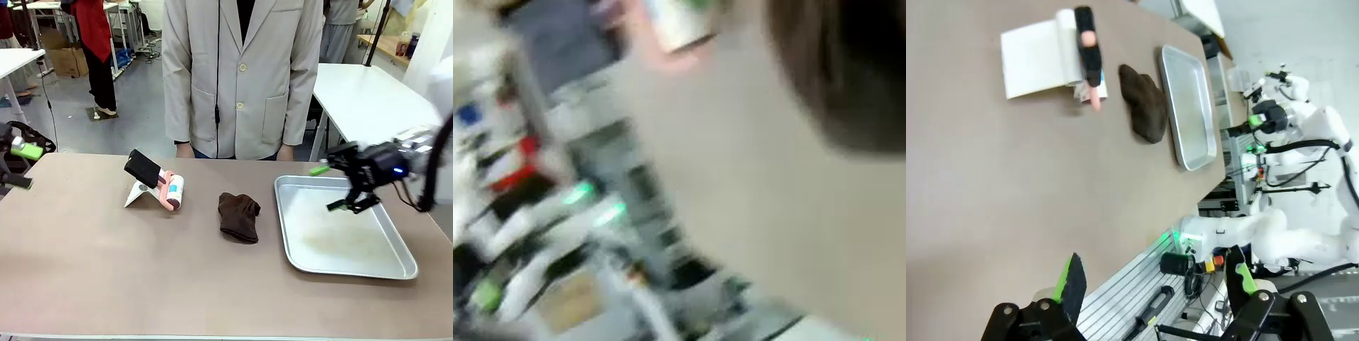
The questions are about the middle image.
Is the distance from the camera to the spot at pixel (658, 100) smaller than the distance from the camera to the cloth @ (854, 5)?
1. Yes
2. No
2
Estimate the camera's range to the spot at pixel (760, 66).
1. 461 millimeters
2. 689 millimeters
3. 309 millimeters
1
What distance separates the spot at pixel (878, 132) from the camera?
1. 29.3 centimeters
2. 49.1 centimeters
1
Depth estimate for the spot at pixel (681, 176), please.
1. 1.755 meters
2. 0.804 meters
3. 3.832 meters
2
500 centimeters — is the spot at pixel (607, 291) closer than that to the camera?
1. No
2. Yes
2
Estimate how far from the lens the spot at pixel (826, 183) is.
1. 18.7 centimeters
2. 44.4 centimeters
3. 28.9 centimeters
2
